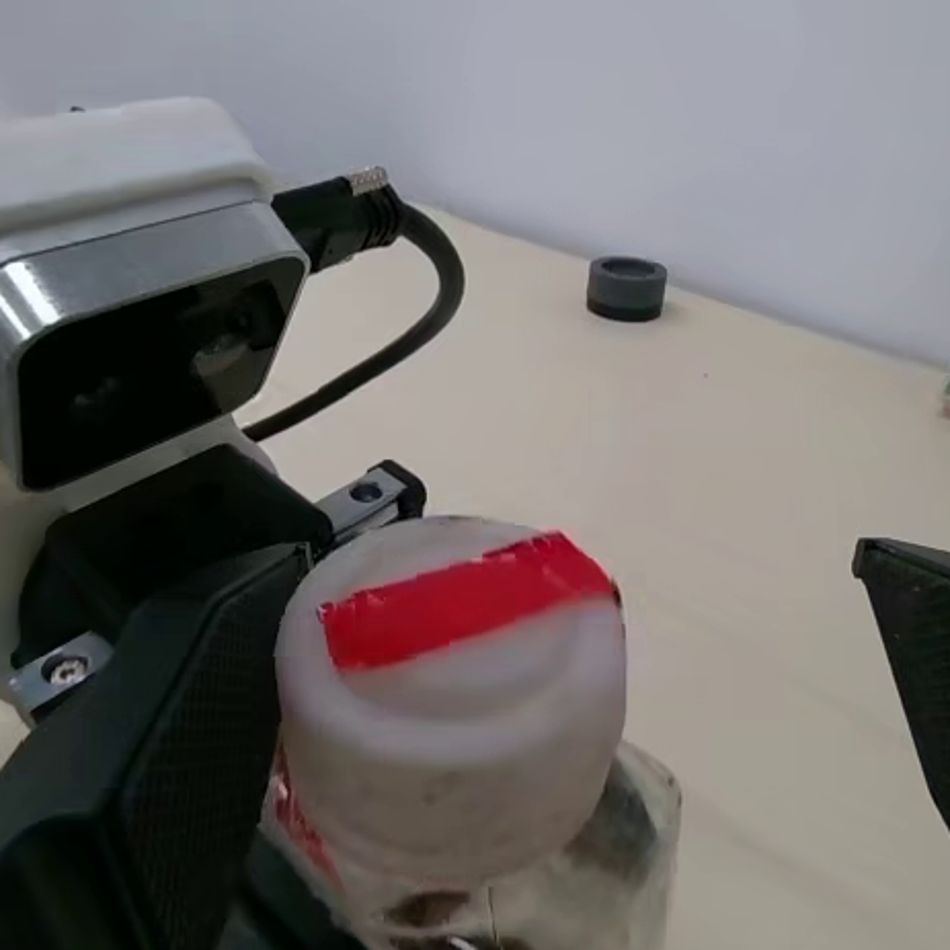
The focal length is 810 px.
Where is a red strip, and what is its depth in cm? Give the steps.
Position in the image: (380, 626)
Edges: (329, 642), (592, 562)
Apparent size = sqrt((592 - 329)**2 + (642 - 562)**2) = 275 px
True size ~ 3.2 cm
Depth = focal length * true size / apparent size = 810 * 3.2 / 275 = 9.4 cm
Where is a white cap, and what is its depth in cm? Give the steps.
Position in the image: (454, 764)
Edges: (282, 700), (624, 700)
Apparent size = 624 - 282 = 342 px
True size ~ 3.8 cm
Depth = focal length * true size / apparent size = 810 * 3.8 / 342 = 9.0 cm
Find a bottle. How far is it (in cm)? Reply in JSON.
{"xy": [462, 805], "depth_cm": 8.5}
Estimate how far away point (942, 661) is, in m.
0.083
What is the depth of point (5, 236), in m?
0.091
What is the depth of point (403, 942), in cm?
11.7
